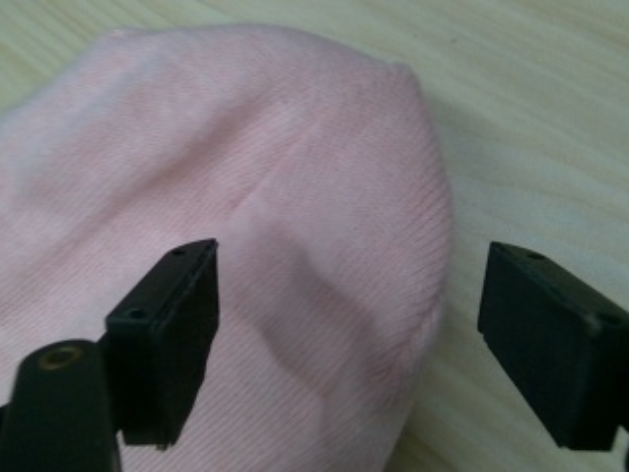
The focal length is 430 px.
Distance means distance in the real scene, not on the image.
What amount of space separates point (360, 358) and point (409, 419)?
34mm

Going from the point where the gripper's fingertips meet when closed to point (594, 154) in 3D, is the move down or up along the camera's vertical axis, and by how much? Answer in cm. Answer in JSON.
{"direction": "up", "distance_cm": 3.3}

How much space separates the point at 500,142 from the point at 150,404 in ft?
0.43

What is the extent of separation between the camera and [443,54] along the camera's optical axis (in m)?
0.15

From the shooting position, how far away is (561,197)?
0.14 m

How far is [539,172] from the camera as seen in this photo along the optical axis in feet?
0.46

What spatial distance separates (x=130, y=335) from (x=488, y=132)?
0.420 ft

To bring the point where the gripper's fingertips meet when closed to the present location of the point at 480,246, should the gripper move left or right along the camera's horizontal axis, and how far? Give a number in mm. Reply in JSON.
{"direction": "right", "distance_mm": 47}

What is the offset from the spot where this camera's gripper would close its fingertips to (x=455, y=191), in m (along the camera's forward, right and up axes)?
(0.031, 0.040, 0.021)

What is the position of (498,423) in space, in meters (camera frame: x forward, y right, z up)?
(0.130, 0.056, -0.057)

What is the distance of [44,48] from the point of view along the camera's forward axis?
0.19 metres

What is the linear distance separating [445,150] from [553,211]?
3.9cm

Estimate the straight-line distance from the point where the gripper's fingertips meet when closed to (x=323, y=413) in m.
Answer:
0.04

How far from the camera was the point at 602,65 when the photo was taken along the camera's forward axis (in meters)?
0.14

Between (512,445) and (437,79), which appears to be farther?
(437,79)

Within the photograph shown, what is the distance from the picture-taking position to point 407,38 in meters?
0.16

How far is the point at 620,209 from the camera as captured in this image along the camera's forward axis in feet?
0.43

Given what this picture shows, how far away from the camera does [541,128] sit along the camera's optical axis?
0.14m

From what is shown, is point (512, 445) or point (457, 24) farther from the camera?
point (457, 24)

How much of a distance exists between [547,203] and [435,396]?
7.1cm

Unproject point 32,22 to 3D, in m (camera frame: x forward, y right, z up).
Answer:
(0.191, -0.129, 0.097)

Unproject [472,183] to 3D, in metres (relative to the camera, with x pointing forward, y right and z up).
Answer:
(0.143, 0.053, 0.017)

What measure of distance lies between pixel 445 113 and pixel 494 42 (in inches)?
1.21

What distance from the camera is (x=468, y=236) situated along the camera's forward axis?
0.14 meters
